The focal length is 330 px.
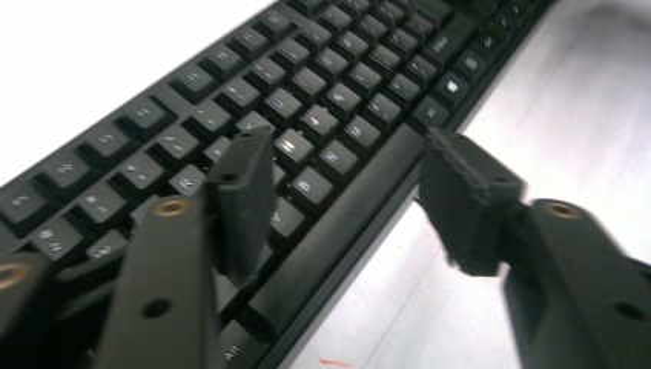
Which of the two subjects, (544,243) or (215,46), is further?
(215,46)

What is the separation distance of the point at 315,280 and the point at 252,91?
3.65 inches

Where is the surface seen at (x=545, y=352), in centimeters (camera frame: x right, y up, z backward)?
(4.1, -3.1, -6.1)

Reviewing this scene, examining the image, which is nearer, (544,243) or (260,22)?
(544,243)

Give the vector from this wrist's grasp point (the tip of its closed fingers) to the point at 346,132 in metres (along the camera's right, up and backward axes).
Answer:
(0.005, 0.020, -0.050)

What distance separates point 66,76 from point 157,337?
0.629ft

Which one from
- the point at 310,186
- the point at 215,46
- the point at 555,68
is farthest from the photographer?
the point at 555,68

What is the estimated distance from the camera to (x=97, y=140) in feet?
0.459

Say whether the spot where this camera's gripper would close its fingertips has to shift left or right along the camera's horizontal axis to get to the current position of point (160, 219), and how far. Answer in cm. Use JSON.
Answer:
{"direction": "left", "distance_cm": 4.1}

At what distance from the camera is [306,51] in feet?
0.574

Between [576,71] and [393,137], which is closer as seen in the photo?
[393,137]

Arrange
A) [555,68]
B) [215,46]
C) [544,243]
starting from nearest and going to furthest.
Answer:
[544,243] → [215,46] → [555,68]

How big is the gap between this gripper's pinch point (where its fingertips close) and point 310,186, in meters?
0.039

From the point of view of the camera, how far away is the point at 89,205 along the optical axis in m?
0.128

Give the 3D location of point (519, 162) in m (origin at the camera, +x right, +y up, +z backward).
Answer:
(0.110, 0.013, -0.188)

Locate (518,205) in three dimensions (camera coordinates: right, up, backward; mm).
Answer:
(46, -5, -78)

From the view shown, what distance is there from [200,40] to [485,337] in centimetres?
21.9

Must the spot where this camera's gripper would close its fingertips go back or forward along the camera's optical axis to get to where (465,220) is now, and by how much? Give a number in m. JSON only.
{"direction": "back", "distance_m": 0.022}

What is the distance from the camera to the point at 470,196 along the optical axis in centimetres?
8.3

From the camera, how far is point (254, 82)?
0.546 feet

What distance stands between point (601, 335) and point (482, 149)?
2.22 inches

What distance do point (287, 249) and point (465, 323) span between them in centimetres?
8.5

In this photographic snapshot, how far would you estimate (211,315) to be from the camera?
0.056 metres

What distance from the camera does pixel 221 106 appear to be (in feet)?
0.521

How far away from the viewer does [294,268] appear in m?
0.130

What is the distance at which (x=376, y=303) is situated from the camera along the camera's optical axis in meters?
0.145
